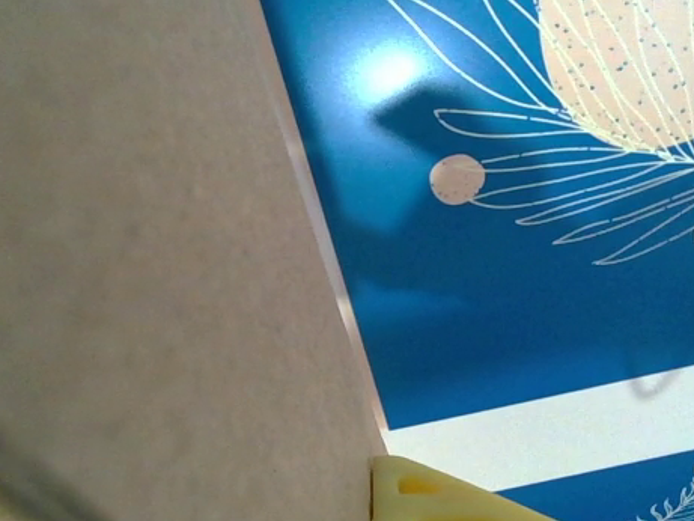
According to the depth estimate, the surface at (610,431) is 21.1 inches from the camera.
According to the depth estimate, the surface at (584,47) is 13.1 inches from the camera.
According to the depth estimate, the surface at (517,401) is 19.8 inches from the camera.
